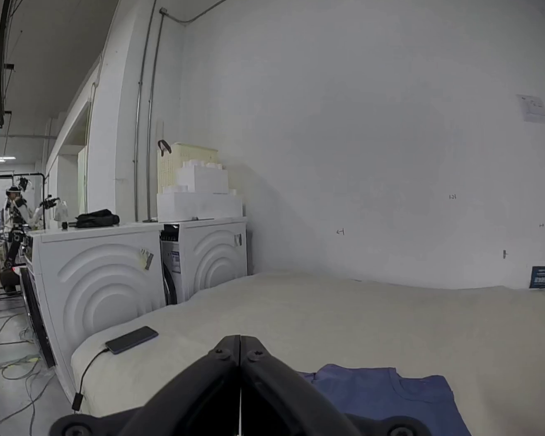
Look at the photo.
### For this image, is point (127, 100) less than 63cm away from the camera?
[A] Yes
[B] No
[B]

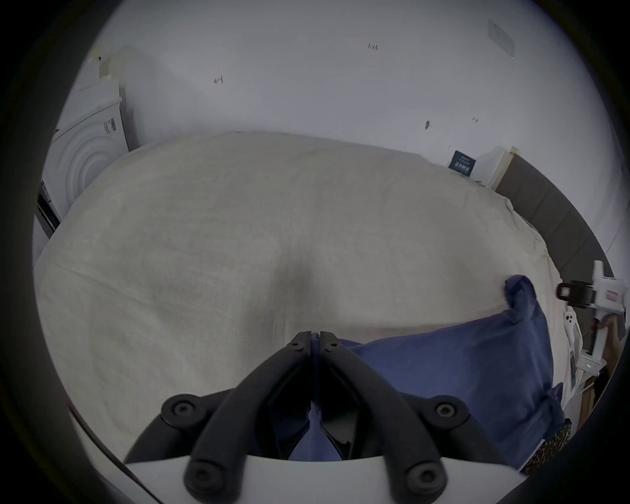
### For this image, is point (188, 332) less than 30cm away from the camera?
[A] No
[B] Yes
[B]

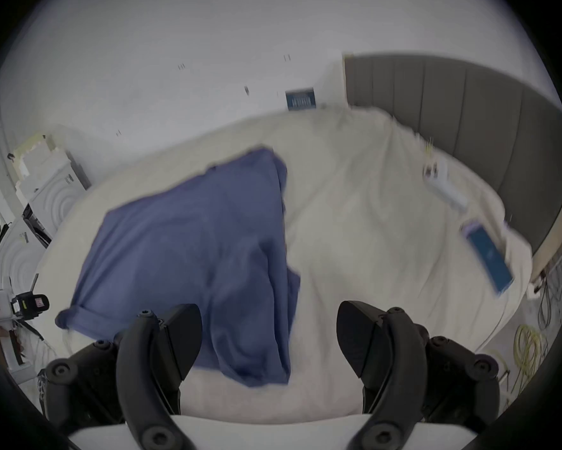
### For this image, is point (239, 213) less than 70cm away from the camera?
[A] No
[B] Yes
[B]

